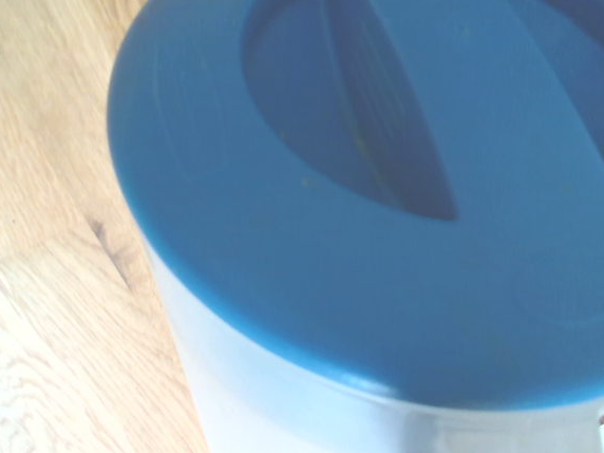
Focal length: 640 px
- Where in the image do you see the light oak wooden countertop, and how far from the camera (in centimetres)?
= (x=45, y=294), 36.8 centimeters
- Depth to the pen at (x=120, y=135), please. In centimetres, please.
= No pen visible
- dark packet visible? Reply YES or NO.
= NO
